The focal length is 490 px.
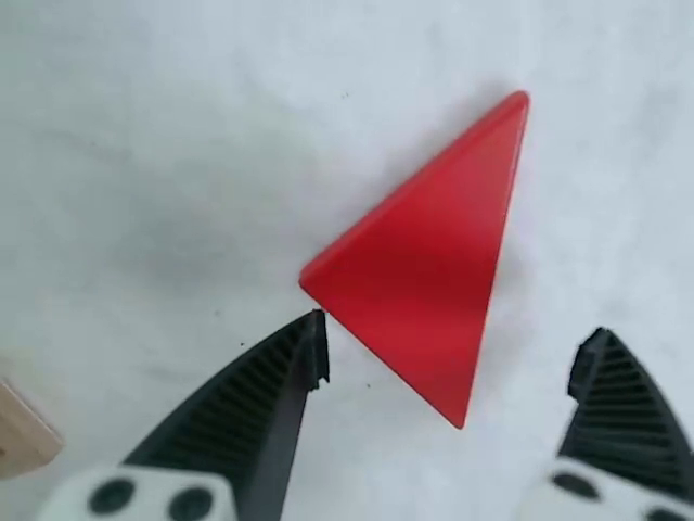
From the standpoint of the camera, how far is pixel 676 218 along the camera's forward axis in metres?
0.121

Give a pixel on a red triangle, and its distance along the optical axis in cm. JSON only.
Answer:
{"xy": [428, 255], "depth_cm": 11.8}

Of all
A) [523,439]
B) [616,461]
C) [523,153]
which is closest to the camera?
[616,461]

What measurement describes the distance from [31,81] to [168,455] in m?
0.089

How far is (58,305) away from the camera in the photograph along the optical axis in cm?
14.1

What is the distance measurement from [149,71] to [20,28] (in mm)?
29

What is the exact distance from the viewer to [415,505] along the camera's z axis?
0.577 feet

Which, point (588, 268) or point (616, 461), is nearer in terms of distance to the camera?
point (616, 461)

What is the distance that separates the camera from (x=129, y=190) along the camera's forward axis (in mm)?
123

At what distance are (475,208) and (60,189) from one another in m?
0.103

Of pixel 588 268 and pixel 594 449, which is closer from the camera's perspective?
pixel 594 449

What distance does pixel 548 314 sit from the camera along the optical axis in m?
0.135

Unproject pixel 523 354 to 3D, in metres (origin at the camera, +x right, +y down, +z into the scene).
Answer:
(0.047, 0.027, 0.142)

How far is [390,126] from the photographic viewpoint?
112 mm

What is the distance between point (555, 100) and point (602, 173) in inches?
0.85

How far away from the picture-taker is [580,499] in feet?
0.237

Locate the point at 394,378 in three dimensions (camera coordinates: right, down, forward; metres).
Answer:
(0.011, 0.036, 0.149)

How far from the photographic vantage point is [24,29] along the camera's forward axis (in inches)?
4.18
